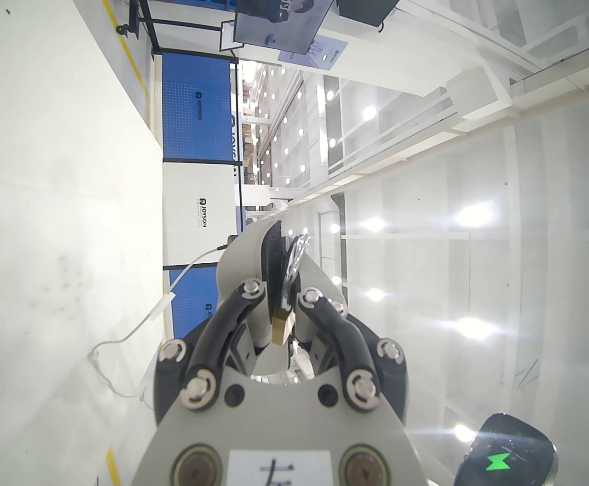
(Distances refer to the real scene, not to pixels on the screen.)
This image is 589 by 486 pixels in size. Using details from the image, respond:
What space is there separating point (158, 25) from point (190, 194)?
79.75 inches

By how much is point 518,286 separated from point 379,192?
4.758m

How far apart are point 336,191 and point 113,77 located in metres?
9.984

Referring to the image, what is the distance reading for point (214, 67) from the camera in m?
2.967

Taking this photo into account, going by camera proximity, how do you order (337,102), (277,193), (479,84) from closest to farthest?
(479,84)
(337,102)
(277,193)

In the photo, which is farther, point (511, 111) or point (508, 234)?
point (508, 234)

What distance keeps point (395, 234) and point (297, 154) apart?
553.3 cm

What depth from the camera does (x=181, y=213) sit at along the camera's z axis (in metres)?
3.035

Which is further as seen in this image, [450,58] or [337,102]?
[337,102]

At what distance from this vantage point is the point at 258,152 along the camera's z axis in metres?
9.944

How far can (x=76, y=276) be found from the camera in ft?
0.817

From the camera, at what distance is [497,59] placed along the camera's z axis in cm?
309.4

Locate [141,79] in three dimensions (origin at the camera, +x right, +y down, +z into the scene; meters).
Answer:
(-1.643, -1.868, 2.363)

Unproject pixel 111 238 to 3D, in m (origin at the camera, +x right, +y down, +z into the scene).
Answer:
(-0.280, -0.008, 0.341)

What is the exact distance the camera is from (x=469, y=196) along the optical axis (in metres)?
5.426

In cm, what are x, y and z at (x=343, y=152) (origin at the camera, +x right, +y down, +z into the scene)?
(223.2, -350.0, 837.6)

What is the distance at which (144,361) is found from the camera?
20.23 inches

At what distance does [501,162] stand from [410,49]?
372.6 cm

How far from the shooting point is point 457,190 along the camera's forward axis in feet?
18.623

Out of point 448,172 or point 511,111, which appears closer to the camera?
point 511,111

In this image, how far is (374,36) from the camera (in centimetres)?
274.1

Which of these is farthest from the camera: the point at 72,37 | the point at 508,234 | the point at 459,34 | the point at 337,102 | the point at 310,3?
the point at 337,102

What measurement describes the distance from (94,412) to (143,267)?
300 mm
